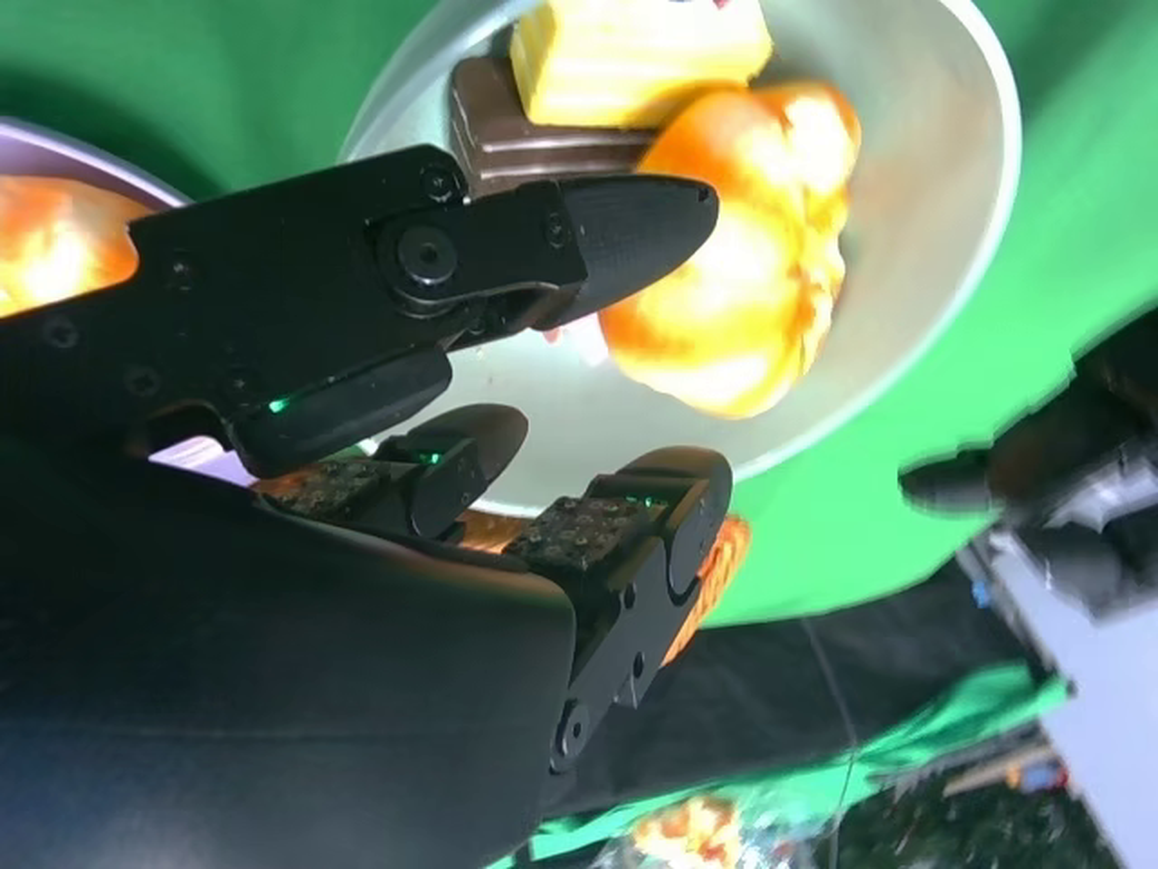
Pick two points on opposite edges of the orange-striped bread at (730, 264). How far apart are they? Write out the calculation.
Actual span ~ 9.8 cm
Edges: (692, 407), (777, 88)
Span in pixels = sqrt((777 - 692)**2 + (407 - 88)**2) = 330 px
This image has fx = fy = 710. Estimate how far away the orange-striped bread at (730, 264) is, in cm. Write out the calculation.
Depth = focal length * actual span / span in pixels = 710 * 9.8 / 330 = 21.1 cm
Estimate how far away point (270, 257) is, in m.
0.073
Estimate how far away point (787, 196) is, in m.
0.205
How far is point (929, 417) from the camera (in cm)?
46.6
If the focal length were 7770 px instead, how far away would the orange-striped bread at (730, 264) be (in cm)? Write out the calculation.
Depth = focal length * actual span / span in pixels = 7770 * 9.8 / 330 = 230.7 cm
